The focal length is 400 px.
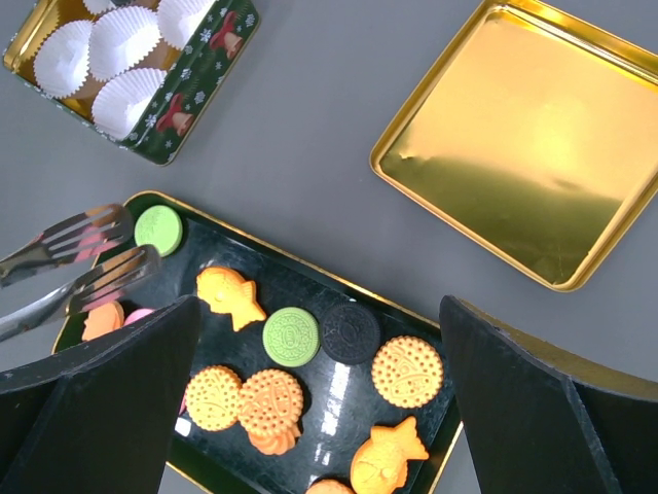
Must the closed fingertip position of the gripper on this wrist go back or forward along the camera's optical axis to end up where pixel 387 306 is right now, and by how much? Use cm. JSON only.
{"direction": "forward", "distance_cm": 13.6}

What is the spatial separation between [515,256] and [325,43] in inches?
9.31

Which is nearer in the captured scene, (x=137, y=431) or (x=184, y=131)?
(x=137, y=431)

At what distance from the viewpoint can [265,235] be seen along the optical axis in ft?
1.096

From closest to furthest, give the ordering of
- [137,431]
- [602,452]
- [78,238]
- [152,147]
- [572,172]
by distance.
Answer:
[602,452] < [137,431] < [78,238] < [572,172] < [152,147]

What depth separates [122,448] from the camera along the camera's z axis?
0.093m

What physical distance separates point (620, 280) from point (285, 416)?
0.248m

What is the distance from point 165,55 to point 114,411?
1.142 ft

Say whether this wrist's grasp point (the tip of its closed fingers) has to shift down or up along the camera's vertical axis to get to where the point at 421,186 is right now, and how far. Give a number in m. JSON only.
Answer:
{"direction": "up", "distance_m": 0.069}

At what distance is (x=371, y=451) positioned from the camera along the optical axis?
0.273 metres

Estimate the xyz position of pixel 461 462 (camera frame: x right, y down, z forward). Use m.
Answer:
(0.092, 0.147, 0.277)

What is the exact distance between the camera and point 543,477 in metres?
0.080

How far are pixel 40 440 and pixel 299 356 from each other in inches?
9.44

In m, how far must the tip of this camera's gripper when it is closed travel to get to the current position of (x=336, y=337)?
0.151

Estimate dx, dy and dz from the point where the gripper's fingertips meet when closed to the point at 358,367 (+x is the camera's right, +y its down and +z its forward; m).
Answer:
(0.026, 0.066, 0.148)

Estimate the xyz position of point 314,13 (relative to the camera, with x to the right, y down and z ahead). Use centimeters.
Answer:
(-1.3, -21.0, 35.4)

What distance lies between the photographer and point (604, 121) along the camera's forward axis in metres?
0.285

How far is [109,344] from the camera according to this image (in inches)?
3.76

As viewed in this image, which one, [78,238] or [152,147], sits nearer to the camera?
[78,238]

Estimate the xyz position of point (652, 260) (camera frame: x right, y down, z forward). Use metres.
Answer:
(0.218, 0.007, 0.268)

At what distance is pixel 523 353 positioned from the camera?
0.299ft

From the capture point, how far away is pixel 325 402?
0.981 ft

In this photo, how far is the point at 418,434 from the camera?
0.920 ft

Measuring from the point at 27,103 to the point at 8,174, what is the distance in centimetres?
7.7

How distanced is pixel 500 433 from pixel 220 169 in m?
0.311

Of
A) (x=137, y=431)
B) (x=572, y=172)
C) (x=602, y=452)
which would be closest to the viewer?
(x=602, y=452)

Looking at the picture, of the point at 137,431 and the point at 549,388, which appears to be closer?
the point at 549,388
